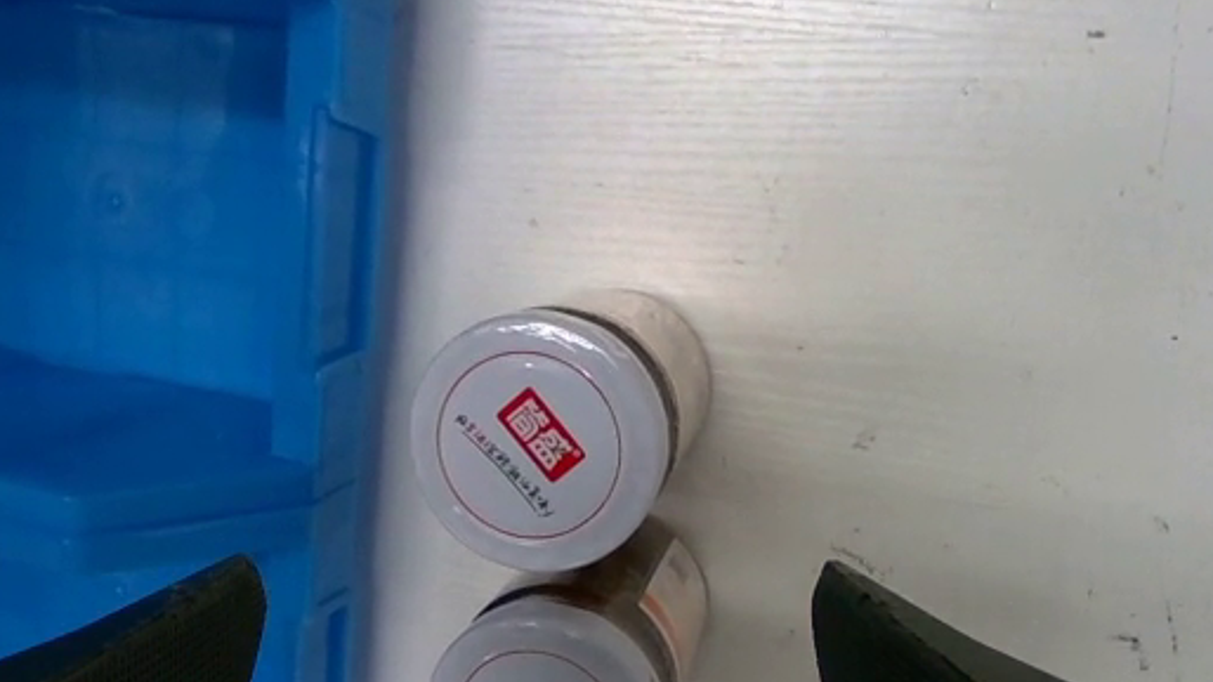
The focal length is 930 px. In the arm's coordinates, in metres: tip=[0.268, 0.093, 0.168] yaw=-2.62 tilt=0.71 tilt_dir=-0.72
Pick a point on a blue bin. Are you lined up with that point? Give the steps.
Blue bin: at (105, 109)
Where the gripper would land if it went straight down: (622, 488)
Error right in the picture ≈ -0.207 m
Error up in the picture ≈ 0.102 m
Picture right, in the arm's axes = (cos(yaw), sin(yaw)) = (cos(-2.62), sin(-2.62)) = (-0.867, -0.498)
Picture up, in the arm's axes = (-sin(yaw), cos(yaw)) = (0.498, -0.867)
Move = error right × picture right + error up × picture up = -0.207 × (-0.867, -0.498) + 0.102 × (0.498, -0.867) = (0.230, 0.015) m
Goal = tip + move = (0.268, 0.093) + (0.230, 0.015) = (0.498, 0.108) m
Distance to move = √(0.230² + 0.015²) = 0.230 m
Lined up (within 0.02 m)? 0.230 ≥ 0.02, so no
